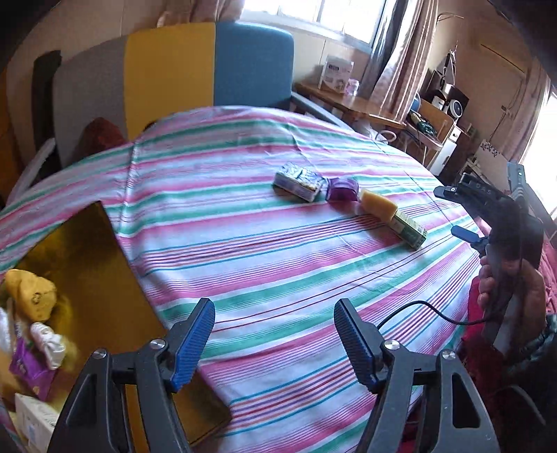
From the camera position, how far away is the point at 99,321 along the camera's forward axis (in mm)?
162

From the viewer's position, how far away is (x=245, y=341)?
18.6 centimetres

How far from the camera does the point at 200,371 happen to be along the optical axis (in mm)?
159

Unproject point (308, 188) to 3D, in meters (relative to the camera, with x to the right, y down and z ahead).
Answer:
(0.055, -0.085, 0.325)

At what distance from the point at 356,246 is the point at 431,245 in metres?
0.188

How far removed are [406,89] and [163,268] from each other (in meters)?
1.800

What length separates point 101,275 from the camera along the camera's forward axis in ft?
0.630

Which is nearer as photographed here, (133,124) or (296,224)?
(296,224)

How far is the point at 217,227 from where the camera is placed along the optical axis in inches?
10.67

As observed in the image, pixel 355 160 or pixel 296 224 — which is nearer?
pixel 296 224

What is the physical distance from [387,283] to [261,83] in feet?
3.029

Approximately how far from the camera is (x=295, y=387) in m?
0.163

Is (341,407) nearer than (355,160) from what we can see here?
Yes

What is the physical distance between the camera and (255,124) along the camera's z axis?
16.03 inches

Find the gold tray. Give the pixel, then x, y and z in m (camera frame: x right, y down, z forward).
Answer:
[104,279], at (-0.198, 0.042, 0.191)

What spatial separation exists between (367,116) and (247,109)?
2.373 feet

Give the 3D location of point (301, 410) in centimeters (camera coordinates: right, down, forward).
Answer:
(2.5, 15.2, 14.9)

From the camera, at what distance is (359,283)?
25.6 centimetres
